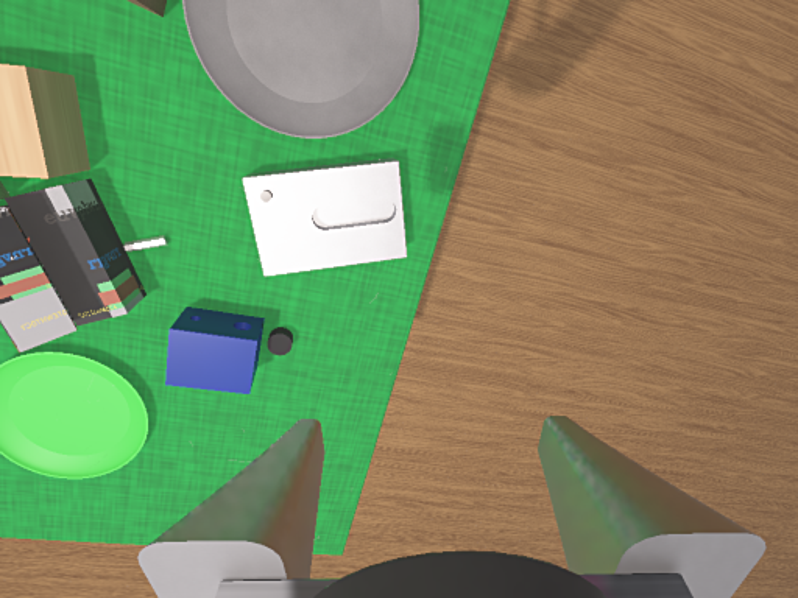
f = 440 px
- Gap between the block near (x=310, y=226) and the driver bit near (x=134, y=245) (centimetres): 7.2
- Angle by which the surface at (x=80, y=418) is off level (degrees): 0
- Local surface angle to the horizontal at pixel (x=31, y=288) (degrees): 32
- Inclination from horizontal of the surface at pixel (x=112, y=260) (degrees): 90
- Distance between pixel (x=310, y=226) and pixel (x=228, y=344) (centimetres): 11.3
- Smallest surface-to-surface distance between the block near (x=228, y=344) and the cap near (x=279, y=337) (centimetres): 0.6
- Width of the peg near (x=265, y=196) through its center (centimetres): 0.8
